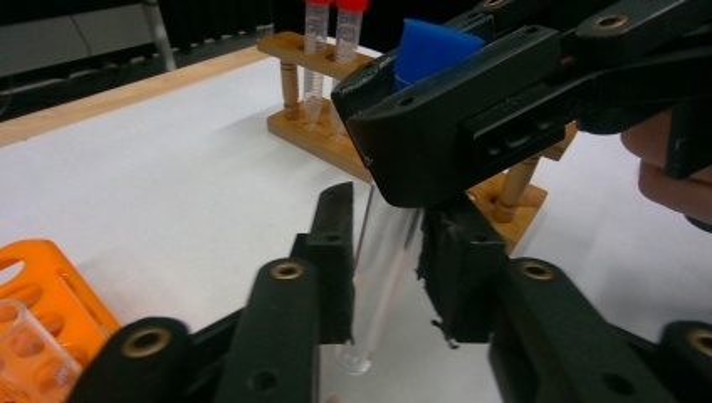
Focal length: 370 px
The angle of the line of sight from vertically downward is 48°.
